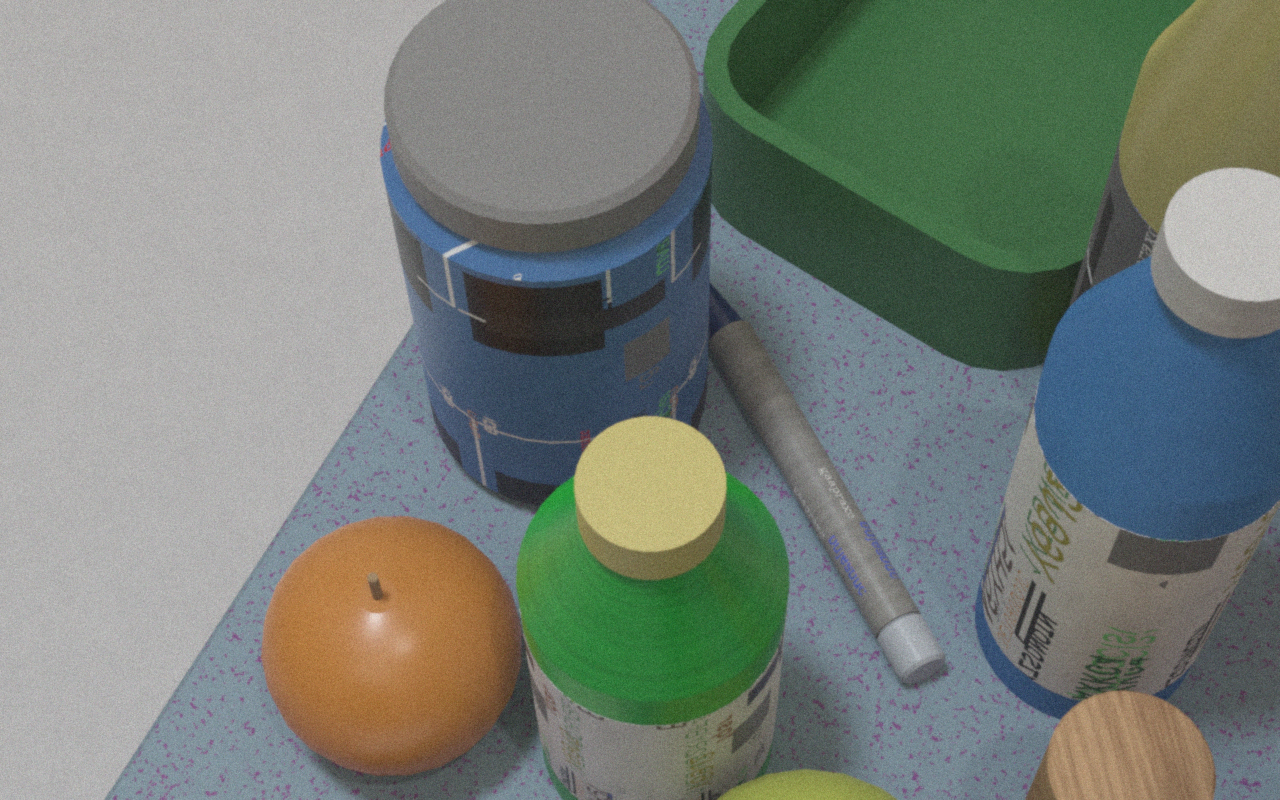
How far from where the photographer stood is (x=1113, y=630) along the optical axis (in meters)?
0.487

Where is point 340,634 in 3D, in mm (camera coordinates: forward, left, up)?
(492, 69, -54)

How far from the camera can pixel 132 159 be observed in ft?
4.735

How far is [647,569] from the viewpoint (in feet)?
1.371

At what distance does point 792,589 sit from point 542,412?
88mm

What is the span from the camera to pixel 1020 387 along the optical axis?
58.6 cm

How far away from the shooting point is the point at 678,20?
2.140 feet

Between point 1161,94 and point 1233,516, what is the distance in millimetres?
92

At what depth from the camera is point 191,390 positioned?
4.438 ft

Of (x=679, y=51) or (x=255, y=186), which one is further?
(x=255, y=186)

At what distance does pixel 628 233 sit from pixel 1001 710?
0.544 feet

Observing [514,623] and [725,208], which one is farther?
[725,208]

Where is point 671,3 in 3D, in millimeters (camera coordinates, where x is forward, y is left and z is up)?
(656, -10, 123)

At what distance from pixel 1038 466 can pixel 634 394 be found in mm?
108

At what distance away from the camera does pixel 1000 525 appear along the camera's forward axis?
0.509m

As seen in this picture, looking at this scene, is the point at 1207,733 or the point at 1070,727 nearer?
the point at 1070,727

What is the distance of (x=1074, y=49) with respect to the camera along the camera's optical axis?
640mm
